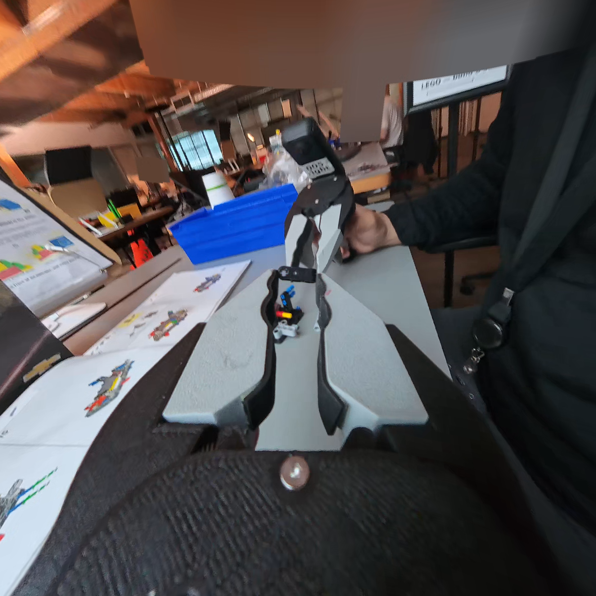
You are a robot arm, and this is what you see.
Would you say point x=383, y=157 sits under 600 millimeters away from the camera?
no
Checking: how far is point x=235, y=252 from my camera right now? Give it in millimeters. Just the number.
604
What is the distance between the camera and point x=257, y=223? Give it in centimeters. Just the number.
55.4
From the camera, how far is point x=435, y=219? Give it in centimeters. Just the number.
38.5
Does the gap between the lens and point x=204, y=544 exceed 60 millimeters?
no
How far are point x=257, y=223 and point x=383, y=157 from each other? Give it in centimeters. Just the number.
61.2
